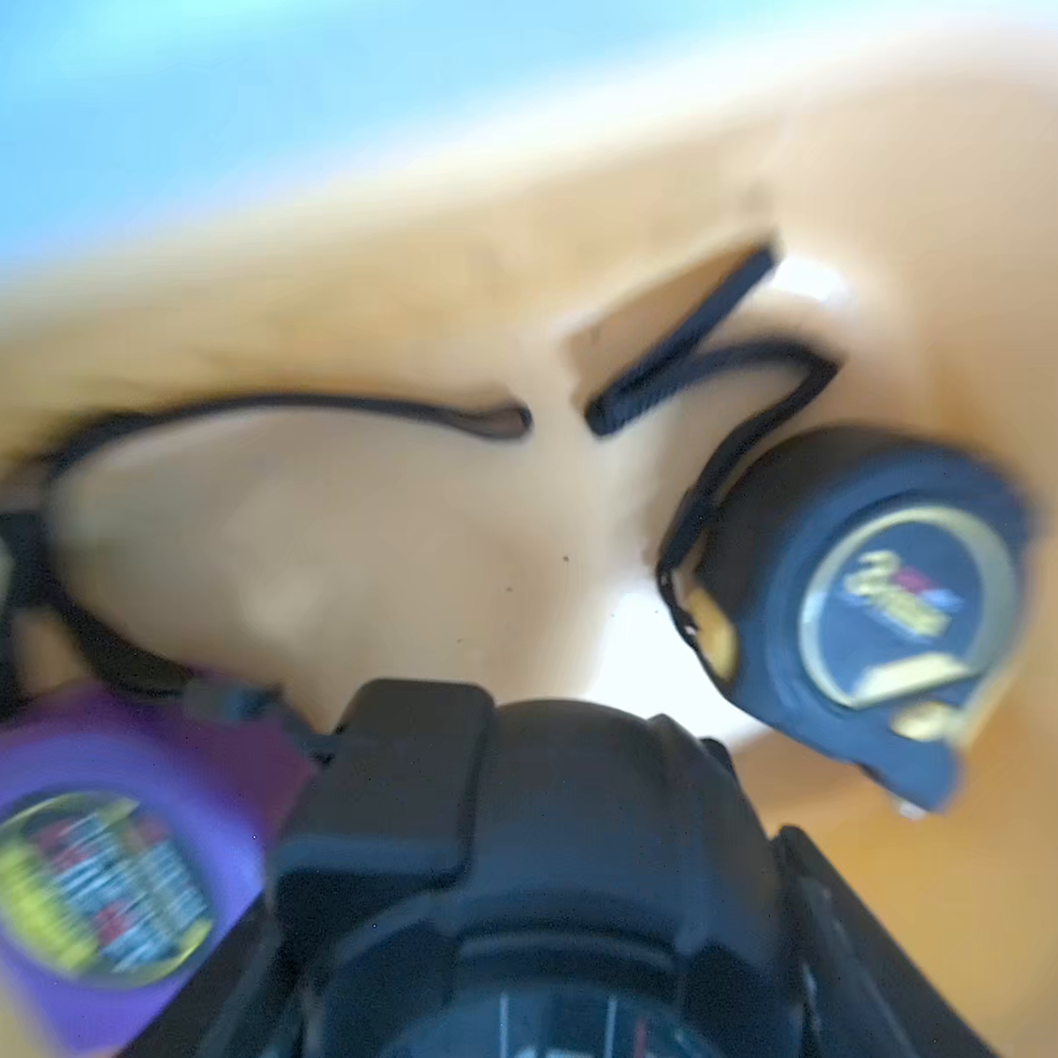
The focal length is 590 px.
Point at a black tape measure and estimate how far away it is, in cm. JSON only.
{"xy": [850, 600], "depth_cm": 11.0}
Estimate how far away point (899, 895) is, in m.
0.137
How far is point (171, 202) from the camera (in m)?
0.120
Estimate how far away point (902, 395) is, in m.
0.134
